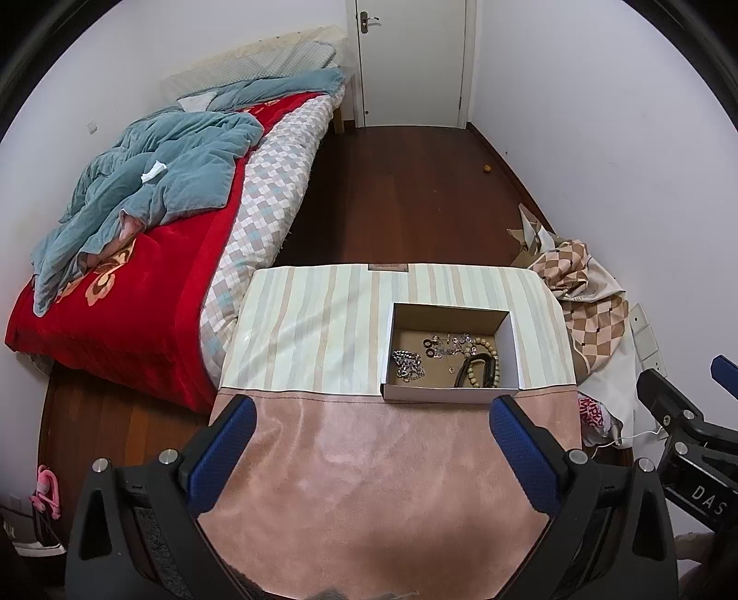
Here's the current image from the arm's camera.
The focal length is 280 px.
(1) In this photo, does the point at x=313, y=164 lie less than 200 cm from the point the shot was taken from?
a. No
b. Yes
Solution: b
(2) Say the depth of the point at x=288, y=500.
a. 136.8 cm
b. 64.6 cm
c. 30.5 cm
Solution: c
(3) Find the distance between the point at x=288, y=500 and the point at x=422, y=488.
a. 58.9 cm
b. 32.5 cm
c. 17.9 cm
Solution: c
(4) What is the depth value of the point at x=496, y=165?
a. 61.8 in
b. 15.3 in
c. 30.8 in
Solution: a
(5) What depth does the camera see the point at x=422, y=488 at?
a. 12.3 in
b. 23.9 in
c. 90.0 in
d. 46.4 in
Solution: a
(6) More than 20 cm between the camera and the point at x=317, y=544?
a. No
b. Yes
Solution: b
